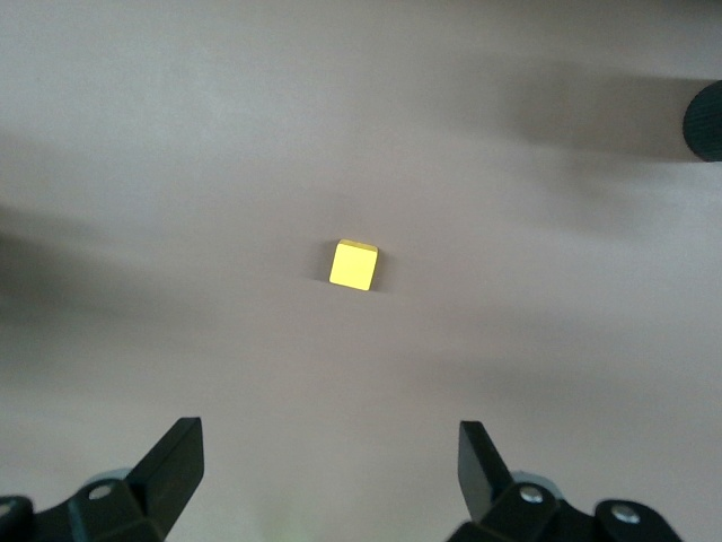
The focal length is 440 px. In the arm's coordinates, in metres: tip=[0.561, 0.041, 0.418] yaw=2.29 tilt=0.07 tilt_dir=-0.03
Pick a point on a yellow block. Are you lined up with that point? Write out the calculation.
Yellow block: at (354, 260)
Spot straight below the gripper: (365, 272)
Error right in the picture ≈ -0.012 m
Error up in the picture ≈ 0.015 m
Picture right, in the arm's axes = (cos(yaw), sin(yaw)) = (cos(2.29), sin(2.29)) = (-0.659, 0.752)
Picture up, in the arm's axes = (-sin(yaw), cos(yaw)) = (-0.752, -0.659)
Move = error right × picture right + error up × picture up = -0.012 × (-0.659, 0.752) + 0.015 × (-0.752, -0.659) = (-0.003, -0.019) m
Target = tip + move = (0.561, 0.041) + (-0.003, -0.019) = (0.558, 0.022) m
Distance to move = √((-0.003)² + (-0.019)²) = 0.019 m
Lined up (within 0.02 m)? 0.019 < 0.02, so yes
